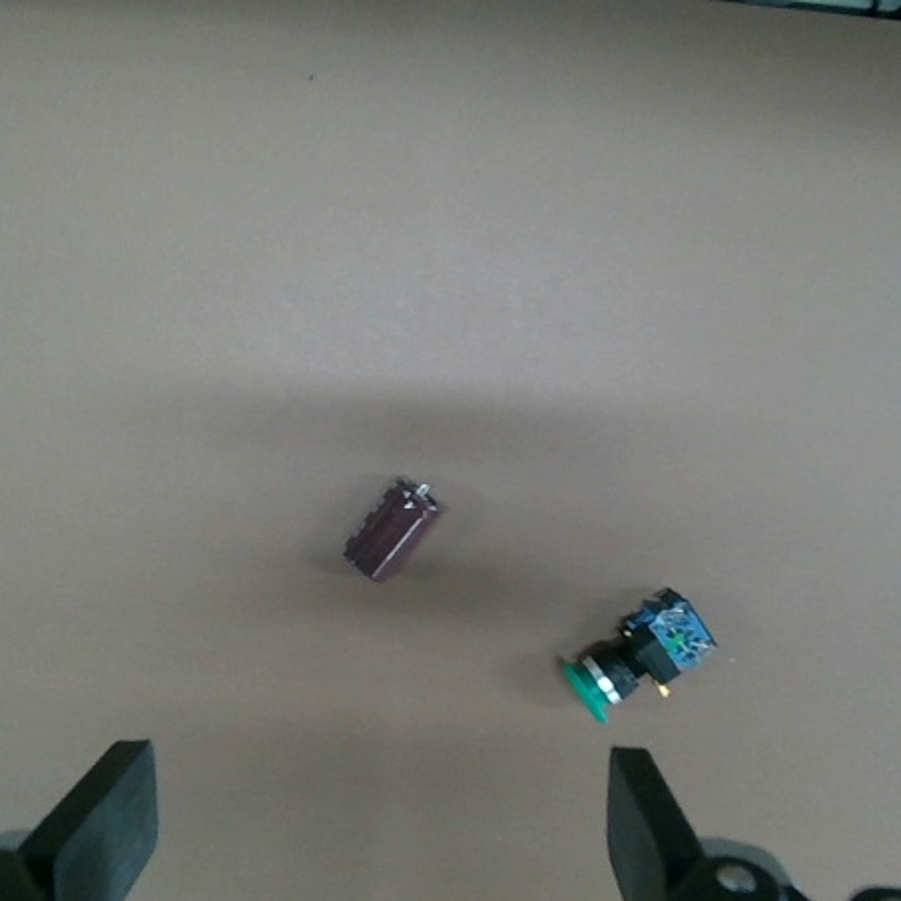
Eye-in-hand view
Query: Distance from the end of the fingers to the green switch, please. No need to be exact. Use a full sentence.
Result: The straight-line distance between the gripper tips and the green switch is 29 cm.
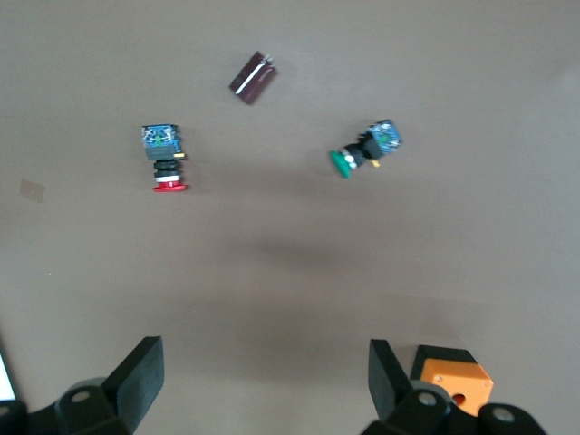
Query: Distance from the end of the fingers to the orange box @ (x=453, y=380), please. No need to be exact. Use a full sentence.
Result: The straight-line distance between the gripper tips and the orange box @ (x=453, y=380) is 39 cm.
